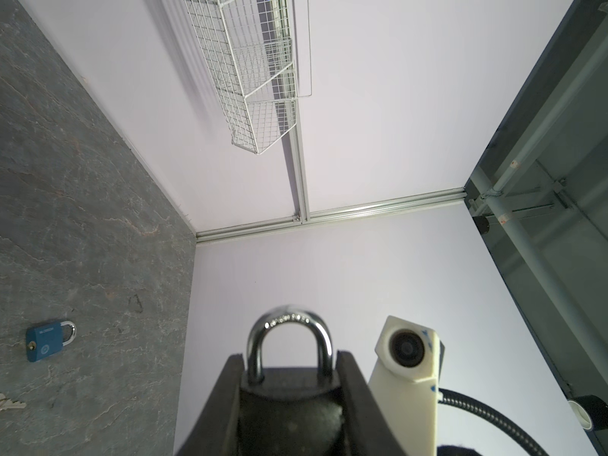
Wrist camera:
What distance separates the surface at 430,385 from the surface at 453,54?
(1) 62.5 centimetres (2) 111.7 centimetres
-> (1) 62.5 centimetres
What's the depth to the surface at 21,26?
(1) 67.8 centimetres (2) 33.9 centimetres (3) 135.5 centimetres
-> (2) 33.9 centimetres
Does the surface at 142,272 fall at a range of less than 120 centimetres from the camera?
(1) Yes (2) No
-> (1) Yes
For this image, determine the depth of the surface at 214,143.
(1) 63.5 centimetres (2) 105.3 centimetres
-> (1) 63.5 centimetres
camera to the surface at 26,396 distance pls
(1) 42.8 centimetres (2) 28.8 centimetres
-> (2) 28.8 centimetres
